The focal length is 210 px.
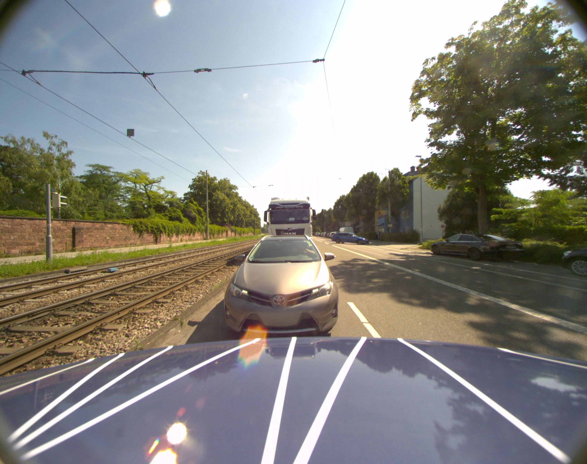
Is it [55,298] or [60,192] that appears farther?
[60,192]

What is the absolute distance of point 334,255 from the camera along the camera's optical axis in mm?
13969

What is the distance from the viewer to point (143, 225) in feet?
63.2

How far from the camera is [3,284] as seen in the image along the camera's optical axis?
6.06 m

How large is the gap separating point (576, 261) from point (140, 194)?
170ft

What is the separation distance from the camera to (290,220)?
11.4 meters

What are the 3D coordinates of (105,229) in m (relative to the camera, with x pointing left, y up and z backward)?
(14.42, 0.34, -15.69)

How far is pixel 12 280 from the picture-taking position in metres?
6.41

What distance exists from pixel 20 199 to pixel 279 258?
136ft

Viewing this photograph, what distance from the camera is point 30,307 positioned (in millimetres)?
4785

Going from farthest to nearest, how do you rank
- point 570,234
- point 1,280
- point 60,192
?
point 60,192, point 570,234, point 1,280

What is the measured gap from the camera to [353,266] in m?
9.44

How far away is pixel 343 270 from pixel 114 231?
18.3 meters

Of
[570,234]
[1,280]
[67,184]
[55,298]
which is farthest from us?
[67,184]

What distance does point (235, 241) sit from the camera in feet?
97.0

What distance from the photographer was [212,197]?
49349mm

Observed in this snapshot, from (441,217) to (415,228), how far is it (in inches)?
376

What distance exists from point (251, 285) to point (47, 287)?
26.1 feet

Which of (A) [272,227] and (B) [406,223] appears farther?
(B) [406,223]

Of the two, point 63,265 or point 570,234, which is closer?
point 63,265

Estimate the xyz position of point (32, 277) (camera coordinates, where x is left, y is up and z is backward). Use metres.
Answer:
(8.80, -1.44, -6.91)

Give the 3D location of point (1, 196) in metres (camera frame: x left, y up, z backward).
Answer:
(36.15, 4.63, -25.44)

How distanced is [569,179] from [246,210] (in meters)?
68.7
